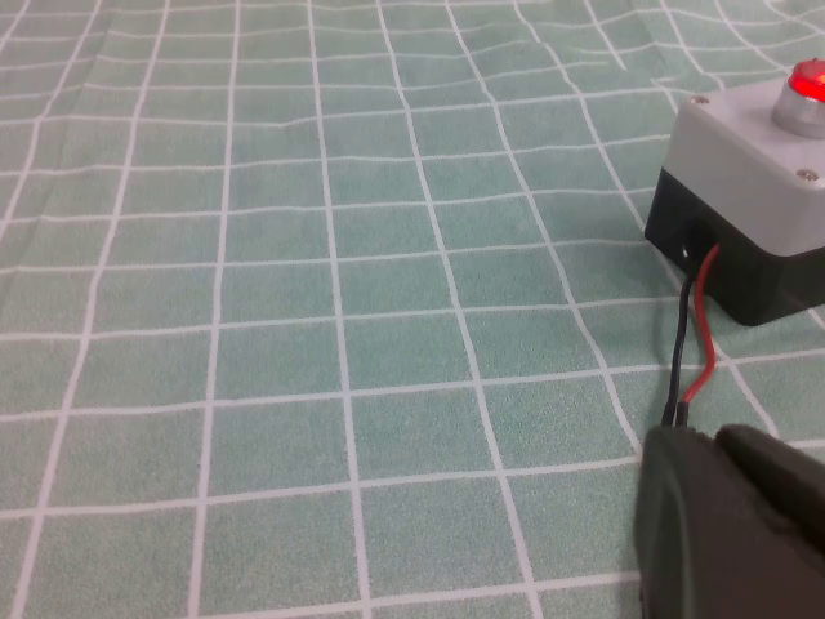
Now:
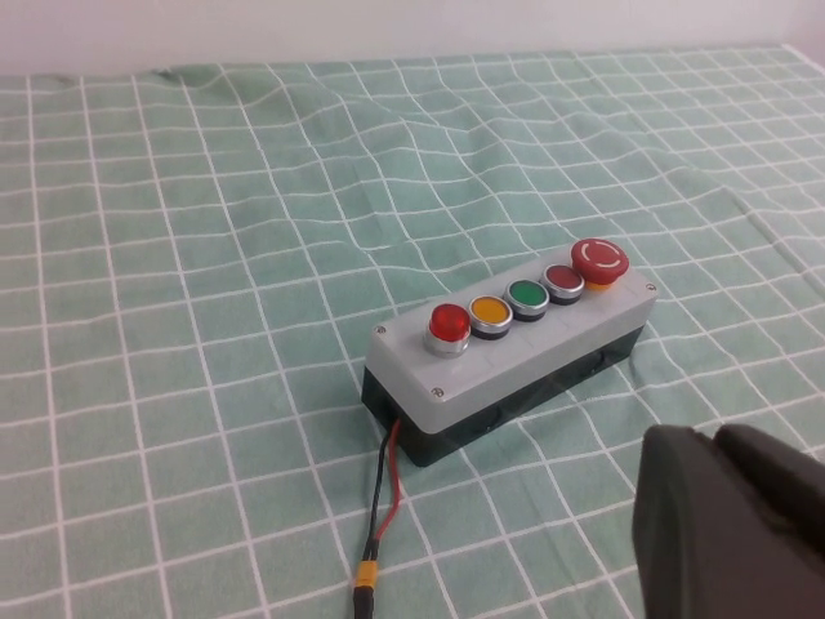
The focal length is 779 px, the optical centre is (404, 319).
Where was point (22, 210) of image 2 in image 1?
[223, 23]
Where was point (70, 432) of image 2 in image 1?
[244, 230]
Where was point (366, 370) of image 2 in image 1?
[663, 182]
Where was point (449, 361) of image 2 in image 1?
[819, 142]
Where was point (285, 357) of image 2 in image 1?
[533, 180]
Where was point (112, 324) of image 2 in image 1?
[311, 128]
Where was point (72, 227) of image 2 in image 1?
[276, 39]
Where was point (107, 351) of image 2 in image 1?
[302, 153]
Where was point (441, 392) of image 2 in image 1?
[813, 176]
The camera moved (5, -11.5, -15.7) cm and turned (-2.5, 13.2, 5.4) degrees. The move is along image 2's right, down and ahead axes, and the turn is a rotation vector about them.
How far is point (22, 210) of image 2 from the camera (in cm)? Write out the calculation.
Match in image 1: (223, 23)
Lens distortion: small
With the camera's turn undone = (223, 23) rotated by (2.5, -13.2, -5.4) degrees = (-19, -17)
Parallax in y = -17 - 210 = -227 px
Pixels from centre = -17 - 319 = -336 px
Depth = (focal length · move down - pixels from centre · move ahead) / parallax = (779 · (-11.5) - (-336) · (-15.7)) / (-227) = (-8958.5 - 5275.2) / (-227) = -14233.7 / (-227) = 62.7 cm
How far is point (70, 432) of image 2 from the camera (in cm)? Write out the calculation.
Match in image 1: (244, 230)
Lens distortion: small
With the camera's turn undone = (244, 230) rotated by (2.5, -13.2, -5.4) degrees = (32, 212)
Parallax in y = 212 - 432 = -220 px
Pixels from centre = 212 - 319 = -107 px
Depth = (focal length · move down - pixels from centre · move ahead) / parallax = (779 · (-11.5) - (-107) · (-15.7)) / (-220) = (-8958.5 - 1679.9) / (-220) = -10638.4 / (-220) = 48.4 cm
